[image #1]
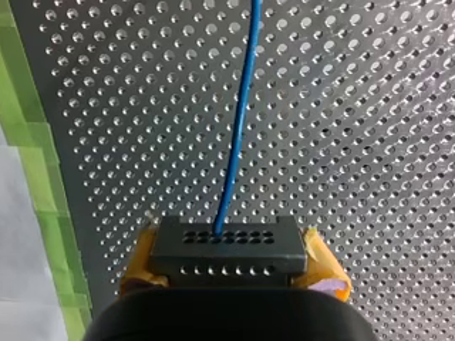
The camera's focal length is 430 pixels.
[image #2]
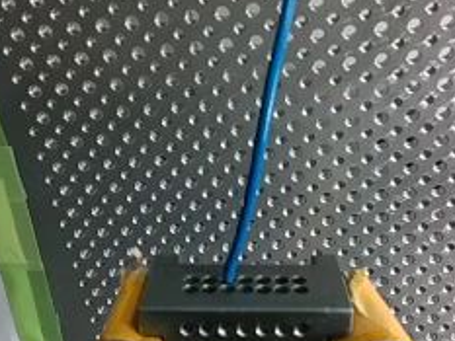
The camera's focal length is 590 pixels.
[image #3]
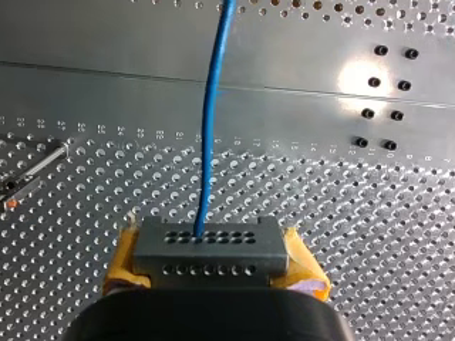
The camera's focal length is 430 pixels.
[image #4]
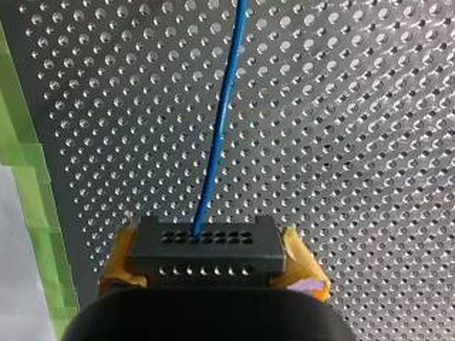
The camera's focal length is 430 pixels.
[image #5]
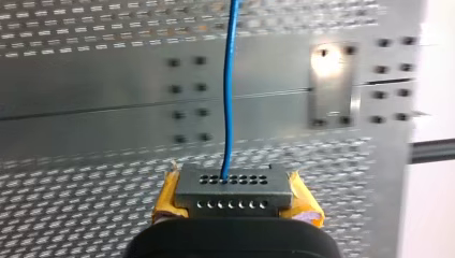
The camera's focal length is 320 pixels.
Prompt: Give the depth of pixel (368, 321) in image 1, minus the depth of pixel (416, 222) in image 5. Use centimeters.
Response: 7.9 centimeters

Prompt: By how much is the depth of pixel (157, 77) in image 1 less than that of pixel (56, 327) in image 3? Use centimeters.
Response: 9.4 centimeters

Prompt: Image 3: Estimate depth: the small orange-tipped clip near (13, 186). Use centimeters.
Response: 31.7 centimeters

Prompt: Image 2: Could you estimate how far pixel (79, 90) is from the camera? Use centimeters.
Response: 42.0 centimeters

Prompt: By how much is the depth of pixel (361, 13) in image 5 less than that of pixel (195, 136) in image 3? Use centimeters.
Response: 7.4 centimeters

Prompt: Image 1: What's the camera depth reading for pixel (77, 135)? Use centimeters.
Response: 43.3 centimeters

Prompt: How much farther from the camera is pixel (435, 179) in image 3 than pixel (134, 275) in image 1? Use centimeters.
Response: 35.3 centimeters

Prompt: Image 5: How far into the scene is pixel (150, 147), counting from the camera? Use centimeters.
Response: 39.5 centimeters

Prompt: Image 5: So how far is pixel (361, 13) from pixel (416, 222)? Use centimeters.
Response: 28.7 centimeters

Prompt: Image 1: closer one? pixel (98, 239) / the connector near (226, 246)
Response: the connector near (226, 246)

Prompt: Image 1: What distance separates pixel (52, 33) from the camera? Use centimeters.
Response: 38.5 centimeters

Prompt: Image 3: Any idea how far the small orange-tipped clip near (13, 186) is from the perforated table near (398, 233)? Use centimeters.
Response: 39.2 centimeters

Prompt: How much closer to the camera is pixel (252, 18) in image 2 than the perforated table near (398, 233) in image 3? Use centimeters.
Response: 9.8 centimeters

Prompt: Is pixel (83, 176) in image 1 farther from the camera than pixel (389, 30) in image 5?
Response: yes

